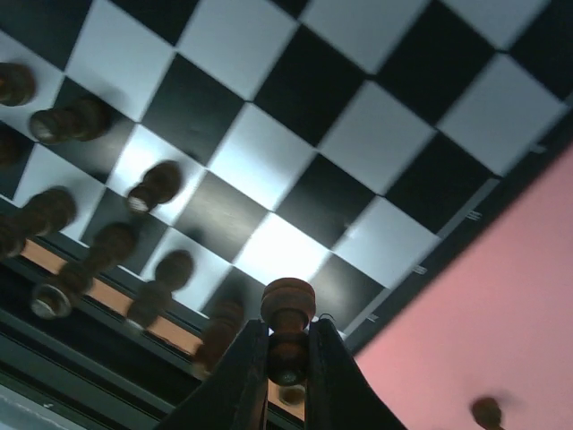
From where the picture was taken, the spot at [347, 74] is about 12.5 cm away.
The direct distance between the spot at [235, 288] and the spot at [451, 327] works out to 11.1 cm.
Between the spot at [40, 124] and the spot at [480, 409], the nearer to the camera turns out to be the spot at [40, 124].
